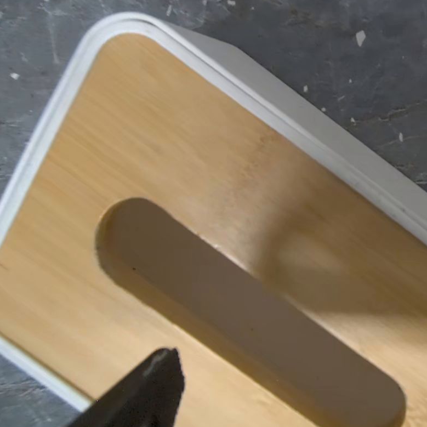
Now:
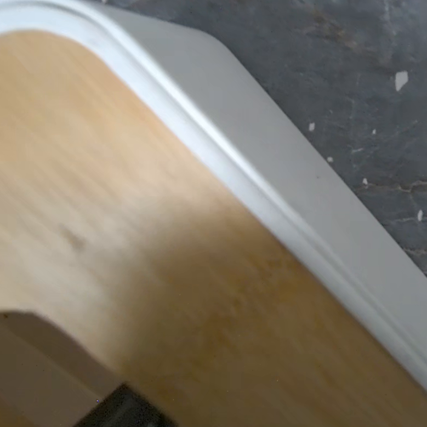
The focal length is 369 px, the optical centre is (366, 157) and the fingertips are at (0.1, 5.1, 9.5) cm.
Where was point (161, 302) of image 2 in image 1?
[207, 177]
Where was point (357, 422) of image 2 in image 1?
[340, 239]
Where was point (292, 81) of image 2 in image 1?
[285, 60]
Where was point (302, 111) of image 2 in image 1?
[297, 79]
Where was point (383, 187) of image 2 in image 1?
[367, 121]
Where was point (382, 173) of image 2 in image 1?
[363, 110]
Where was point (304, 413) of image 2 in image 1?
[305, 238]
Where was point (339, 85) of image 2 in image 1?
[317, 53]
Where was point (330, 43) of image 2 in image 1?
[305, 26]
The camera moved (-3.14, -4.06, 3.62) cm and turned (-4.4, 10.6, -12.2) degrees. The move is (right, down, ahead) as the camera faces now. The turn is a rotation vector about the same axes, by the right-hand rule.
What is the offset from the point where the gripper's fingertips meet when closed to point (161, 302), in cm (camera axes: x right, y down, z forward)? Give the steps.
Match in image 1: (207, 177)
Lens distortion: small
Corrected for the turn = (207, 177) rotated by (4.4, -10.6, 12.2) degrees = (120, 104)
Disparity in y = 104 - 302 = -198 px
Pixels from centre = 104 - 157 = -53 px
Depth = (focal length * move down - pixels from centre * move ahead) / disparity = (369 * (-4.06) - (-53) * 3.62) / (-198) = (-1498.14 - (-191.86)) / (-198) = -1306.28 / (-198) = 6.6 cm
Right of the camera: about -3.7 cm
Down from the camera: about 2.4 cm
Offset = (right, down, depth) - fingertips = (-3.7, 2.4, 6.6) - (0.1, 5.1, 9.5) = (-3.8, -2.7, -2.9) cm
Between the fingers? no
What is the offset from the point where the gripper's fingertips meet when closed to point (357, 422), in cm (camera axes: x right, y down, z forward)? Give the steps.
Match in image 1: (340, 239)
Lens distortion: small
Corrected for the turn = (340, 239) rotated by (4.4, -10.6, 12.2) degrees = (257, 197)
Disparity in y = 197 - 422 = -225 px
Pixels from centre = 197 - 157 = 40 px
Depth = (focal length * move down - pixels from centre * move ahead) / disparity = (369 * (-4.06) - 40 * 3.62) / (-225) = (-1498.14 - 144.8) / (-225) = -1642.94 / (-225) = 7.3 cm
Right of the camera: about -0.2 cm
Down from the camera: about 4.9 cm
Offset = (right, down, depth) - fingertips = (-0.2, 4.9, 7.3) - (0.1, 5.1, 9.5) = (-0.3, -0.2, -2.2) cm
Between the fingers? maybe
